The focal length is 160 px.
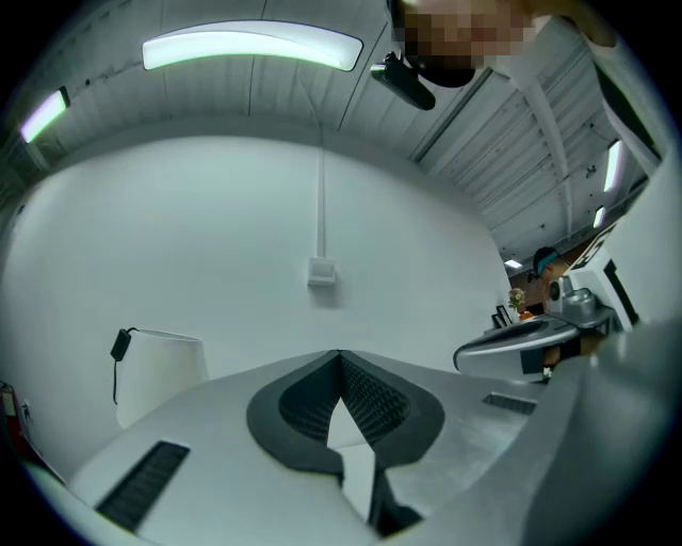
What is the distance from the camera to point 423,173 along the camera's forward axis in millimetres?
1326

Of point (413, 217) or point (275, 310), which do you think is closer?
point (275, 310)

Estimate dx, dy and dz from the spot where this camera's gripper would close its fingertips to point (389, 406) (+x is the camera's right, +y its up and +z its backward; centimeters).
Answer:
(1.5, -0.9, 4.9)

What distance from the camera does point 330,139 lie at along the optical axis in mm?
983

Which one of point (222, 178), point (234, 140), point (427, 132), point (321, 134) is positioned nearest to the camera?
point (222, 178)

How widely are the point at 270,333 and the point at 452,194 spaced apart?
6.451 ft

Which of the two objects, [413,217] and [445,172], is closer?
[413,217]

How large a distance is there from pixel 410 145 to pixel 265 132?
1287 mm

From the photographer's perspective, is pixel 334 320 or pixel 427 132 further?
pixel 427 132

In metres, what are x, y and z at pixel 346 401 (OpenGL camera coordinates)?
(0.004, -0.088, -0.093)

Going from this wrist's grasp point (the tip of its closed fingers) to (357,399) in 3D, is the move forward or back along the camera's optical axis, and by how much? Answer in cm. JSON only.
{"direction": "back", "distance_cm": 2.6}

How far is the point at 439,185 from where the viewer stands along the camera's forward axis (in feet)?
4.487

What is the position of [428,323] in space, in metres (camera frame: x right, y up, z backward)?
(0.393, -0.230, -0.652)

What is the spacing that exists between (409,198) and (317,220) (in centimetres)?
71.9

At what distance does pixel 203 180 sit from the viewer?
20.95 inches

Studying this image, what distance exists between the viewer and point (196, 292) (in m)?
0.397

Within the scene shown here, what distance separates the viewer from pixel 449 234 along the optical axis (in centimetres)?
101.9

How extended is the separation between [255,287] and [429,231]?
990 mm

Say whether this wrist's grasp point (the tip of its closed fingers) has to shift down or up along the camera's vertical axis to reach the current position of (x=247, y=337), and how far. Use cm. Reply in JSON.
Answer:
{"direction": "down", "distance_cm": 13.6}

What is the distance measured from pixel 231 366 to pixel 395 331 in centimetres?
56.3

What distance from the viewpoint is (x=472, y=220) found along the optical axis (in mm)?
1367

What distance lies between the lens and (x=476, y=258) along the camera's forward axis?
1.076m

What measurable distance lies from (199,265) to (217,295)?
5.09 inches

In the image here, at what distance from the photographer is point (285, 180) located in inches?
26.60

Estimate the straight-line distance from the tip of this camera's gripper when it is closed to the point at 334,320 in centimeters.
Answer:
42.3

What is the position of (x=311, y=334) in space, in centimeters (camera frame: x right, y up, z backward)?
(-9.1, -19.3, -47.9)

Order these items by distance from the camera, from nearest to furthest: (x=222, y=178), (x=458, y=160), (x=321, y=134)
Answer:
(x=222, y=178), (x=321, y=134), (x=458, y=160)
